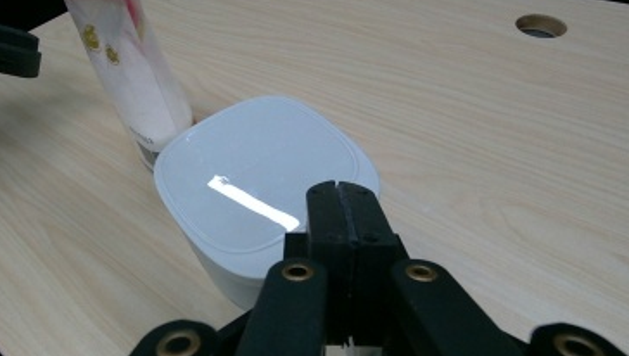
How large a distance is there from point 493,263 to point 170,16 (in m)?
0.459

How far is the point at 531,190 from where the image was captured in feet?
0.893

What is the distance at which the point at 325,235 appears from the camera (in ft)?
0.267

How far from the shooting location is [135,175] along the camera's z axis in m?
0.304

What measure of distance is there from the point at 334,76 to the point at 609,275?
266mm

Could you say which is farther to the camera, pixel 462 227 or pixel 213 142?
pixel 462 227

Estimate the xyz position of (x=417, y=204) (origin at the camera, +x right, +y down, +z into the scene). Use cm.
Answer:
(7.3, 1.9, 27.0)

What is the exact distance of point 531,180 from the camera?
0.278 meters

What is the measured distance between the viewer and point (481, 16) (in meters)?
0.428

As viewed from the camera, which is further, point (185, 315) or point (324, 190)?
point (185, 315)

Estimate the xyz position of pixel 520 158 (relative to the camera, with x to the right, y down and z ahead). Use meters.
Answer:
(0.158, -0.015, 0.292)

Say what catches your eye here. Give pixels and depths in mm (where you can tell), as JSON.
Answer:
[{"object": "white lidded container", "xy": [258, 180]}, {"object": "red-and-white spouted pouch", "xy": [123, 59], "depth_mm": 194}]

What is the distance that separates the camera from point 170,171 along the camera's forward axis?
15.0cm

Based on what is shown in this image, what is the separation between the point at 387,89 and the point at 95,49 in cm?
24.2

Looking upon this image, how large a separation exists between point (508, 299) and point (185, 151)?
0.658ft

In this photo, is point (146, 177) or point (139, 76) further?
point (146, 177)

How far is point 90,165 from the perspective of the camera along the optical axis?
31.4 cm

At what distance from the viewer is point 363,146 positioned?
310 millimetres
